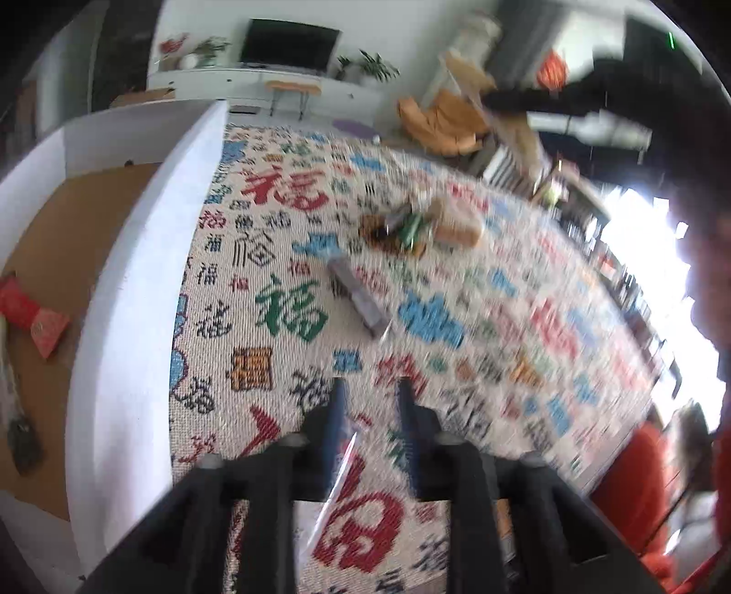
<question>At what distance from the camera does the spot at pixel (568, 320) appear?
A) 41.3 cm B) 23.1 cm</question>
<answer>A)</answer>
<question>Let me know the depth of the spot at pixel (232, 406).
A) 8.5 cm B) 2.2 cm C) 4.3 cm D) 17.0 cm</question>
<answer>D)</answer>
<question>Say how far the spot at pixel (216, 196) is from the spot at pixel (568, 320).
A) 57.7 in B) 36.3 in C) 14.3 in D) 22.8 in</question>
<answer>D)</answer>
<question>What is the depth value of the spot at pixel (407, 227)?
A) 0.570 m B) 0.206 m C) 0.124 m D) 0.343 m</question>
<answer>D)</answer>
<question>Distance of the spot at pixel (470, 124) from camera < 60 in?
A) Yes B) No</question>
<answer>B)</answer>
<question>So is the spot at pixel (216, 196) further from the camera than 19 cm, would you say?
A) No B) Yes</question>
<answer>B)</answer>
